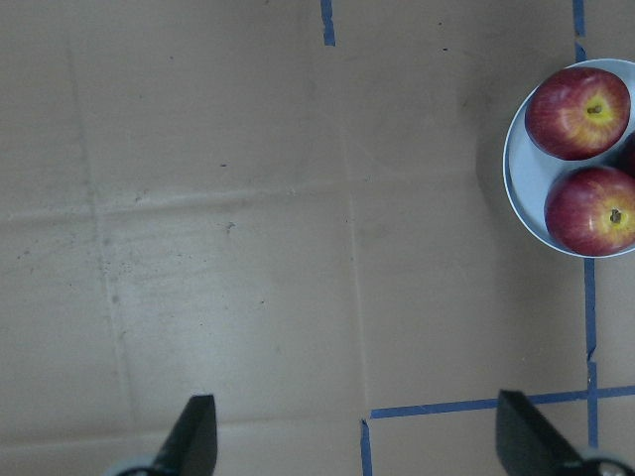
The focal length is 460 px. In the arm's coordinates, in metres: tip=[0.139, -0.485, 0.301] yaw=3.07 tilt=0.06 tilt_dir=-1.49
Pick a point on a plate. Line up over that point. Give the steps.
Plate: at (530, 171)
Spot straight below the gripper: (337, 283)
Error right in the image ≈ 0.187 m
Error up in the image ≈ 0.106 m
Image right, in the arm's axes = (cos(yaw), sin(yaw)) = (cos(3.07), sin(3.07)) = (-0.997, 0.072)
Image up, in the arm's axes = (-sin(yaw), cos(yaw)) = (-0.072, -0.997)
Move = error right · image right + error up · image up = 0.187 · (-0.997, 0.072) + 0.106 · (-0.072, -0.997) = (-0.194, -0.092) m
Target = tip + move = (0.139, -0.485) + (-0.194, -0.092) = (-0.055, -0.577) m
Distance to move = √((-0.194)² + (-0.092)²) = 0.215 m
Already lined up (within 0.02 m)? 0.215 ≥ 0.02, so no
